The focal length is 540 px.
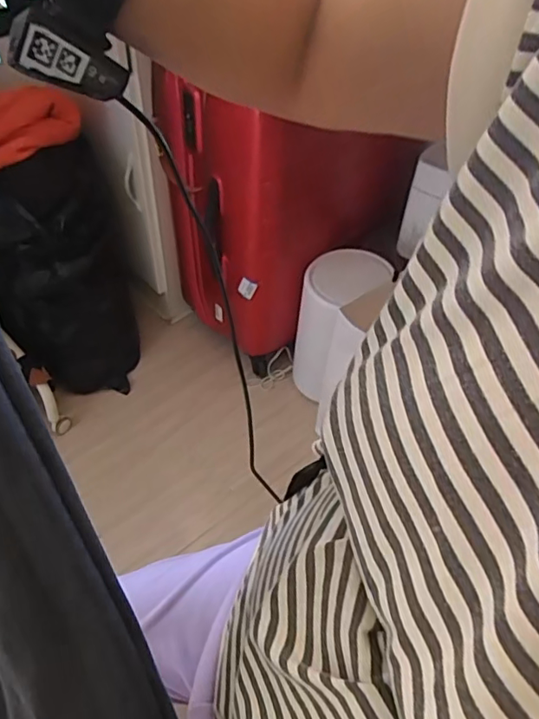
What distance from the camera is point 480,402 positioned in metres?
0.20

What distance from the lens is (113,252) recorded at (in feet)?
3.92

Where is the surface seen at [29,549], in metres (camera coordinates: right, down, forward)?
(-0.136, 0.107, 0.278)

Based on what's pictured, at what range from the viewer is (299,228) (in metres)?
1.10

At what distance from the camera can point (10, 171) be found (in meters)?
1.00

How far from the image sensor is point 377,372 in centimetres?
24.5

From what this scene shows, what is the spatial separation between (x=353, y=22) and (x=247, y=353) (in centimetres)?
97.8

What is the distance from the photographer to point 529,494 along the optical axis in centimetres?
18.0

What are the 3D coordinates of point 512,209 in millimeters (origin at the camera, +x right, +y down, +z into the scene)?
(84, -52, 216)

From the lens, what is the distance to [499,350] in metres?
0.20

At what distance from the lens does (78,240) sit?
109.1cm

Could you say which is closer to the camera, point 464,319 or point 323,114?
point 464,319

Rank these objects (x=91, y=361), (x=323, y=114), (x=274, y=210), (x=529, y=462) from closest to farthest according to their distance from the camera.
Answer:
(x=529, y=462) → (x=323, y=114) → (x=274, y=210) → (x=91, y=361)

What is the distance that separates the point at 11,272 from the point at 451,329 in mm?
1027

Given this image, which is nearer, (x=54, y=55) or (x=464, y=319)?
(x=464, y=319)

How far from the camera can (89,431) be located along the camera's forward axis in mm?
1220

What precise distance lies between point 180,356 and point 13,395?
113.2 centimetres

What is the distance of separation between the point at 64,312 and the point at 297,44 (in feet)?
3.08

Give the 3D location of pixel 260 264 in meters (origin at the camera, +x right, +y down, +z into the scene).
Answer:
(-0.028, -0.180, 1.093)

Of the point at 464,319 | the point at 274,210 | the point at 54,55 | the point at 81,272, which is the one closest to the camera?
the point at 464,319

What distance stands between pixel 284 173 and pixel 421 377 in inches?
32.38

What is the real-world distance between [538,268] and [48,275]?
106.3cm

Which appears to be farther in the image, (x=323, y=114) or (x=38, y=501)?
(x=323, y=114)
